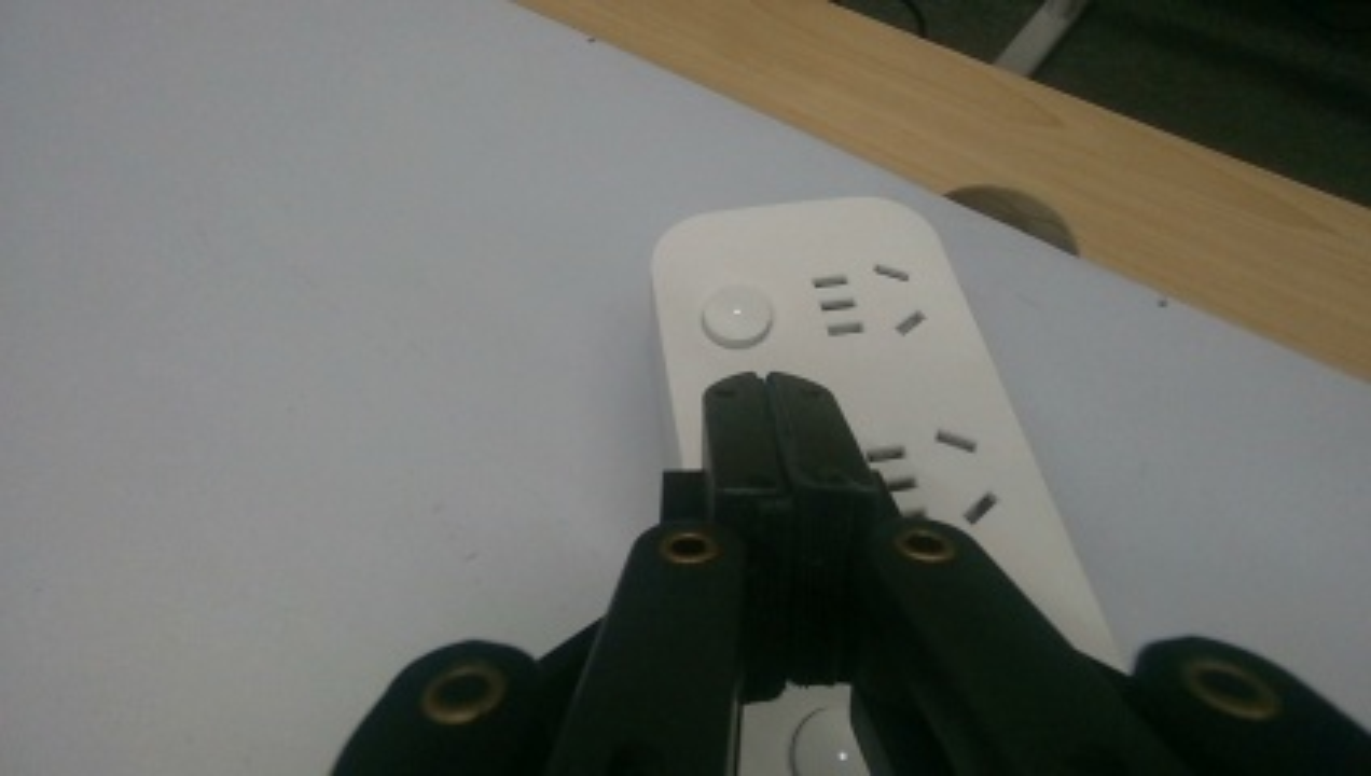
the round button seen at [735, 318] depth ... 0.147 meters
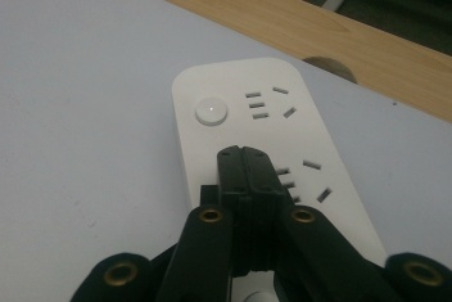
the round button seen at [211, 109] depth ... 0.128 meters
